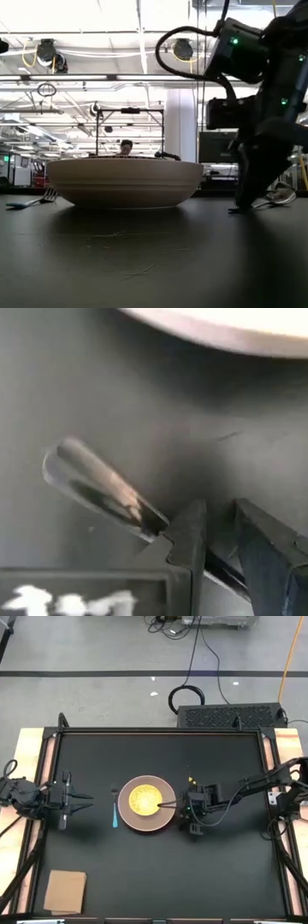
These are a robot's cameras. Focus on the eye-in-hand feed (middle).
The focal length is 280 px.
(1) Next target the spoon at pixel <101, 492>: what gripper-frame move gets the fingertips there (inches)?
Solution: 1.8 left / 0.3 up / 0.0 back
